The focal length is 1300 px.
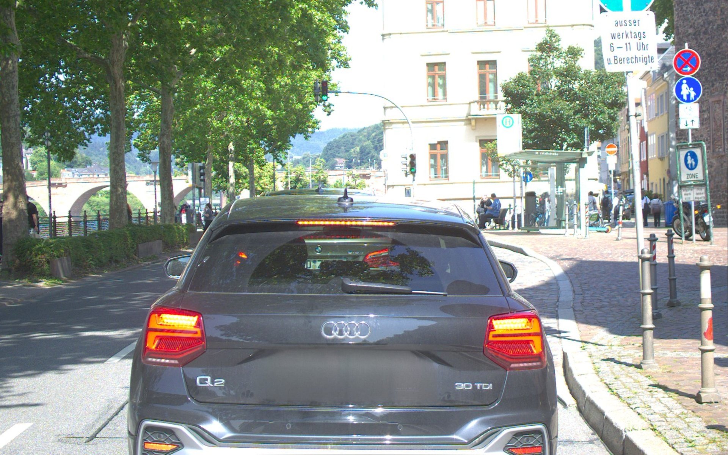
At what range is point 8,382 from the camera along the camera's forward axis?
11.0m

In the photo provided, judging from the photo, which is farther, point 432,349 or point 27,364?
point 27,364

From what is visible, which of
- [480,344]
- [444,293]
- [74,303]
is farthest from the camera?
[74,303]

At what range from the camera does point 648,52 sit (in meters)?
11.1

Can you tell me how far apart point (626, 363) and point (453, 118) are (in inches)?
2322

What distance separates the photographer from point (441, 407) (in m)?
4.89

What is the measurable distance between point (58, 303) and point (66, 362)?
359 inches

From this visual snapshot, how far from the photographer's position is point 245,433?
16.1 ft

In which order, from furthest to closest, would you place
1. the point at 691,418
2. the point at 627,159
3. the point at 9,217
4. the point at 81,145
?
the point at 627,159 → the point at 81,145 → the point at 9,217 → the point at 691,418

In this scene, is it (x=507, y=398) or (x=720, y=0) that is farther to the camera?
(x=720, y=0)

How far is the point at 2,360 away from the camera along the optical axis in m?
12.7

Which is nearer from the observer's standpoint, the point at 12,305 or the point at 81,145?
the point at 12,305

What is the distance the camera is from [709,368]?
9.69m

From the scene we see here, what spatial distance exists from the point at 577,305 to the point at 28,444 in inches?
367

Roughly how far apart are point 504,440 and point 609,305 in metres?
11.3

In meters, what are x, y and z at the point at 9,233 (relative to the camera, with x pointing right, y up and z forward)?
(-8.95, -0.27, 32.98)

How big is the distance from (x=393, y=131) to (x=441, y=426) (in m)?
64.3

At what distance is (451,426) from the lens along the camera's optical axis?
4871 mm

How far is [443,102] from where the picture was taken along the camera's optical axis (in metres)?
68.8

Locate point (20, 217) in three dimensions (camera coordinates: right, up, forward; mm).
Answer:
(-7158, 123, 27290)

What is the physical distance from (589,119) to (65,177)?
17.4 meters

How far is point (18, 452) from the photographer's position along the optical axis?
782cm

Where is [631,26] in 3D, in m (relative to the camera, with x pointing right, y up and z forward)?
(2.28, 1.64, 10.96)
